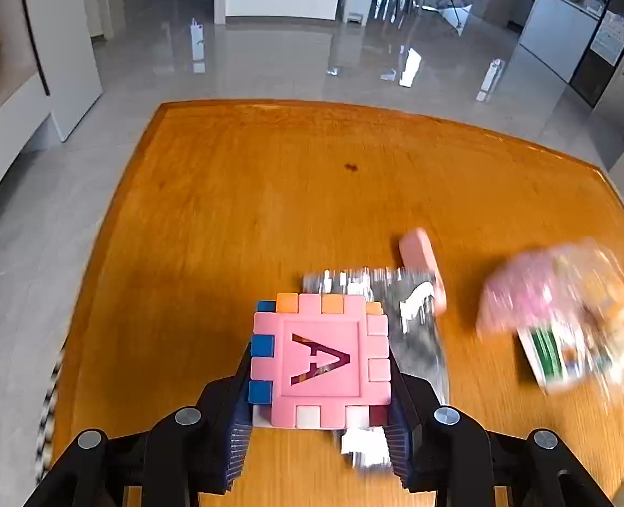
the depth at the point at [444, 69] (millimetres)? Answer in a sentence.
The range from the camera to the point at [444, 69] is 1846 mm.
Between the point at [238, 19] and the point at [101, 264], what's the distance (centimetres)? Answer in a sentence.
Measured point to point, the point at [238, 19] and the point at [101, 264] are 236.0 cm apart.
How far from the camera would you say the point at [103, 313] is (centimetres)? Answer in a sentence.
Relative to the camera, the point at [103, 313] sits at a depth of 21.0 cm.
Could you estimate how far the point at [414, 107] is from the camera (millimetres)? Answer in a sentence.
The camera is separated from the point at [414, 107] by 1358 mm.
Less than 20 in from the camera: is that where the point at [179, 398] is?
yes
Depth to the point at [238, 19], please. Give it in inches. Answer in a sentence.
Measured from the camera, the point at [238, 19] is 74.4 in away.
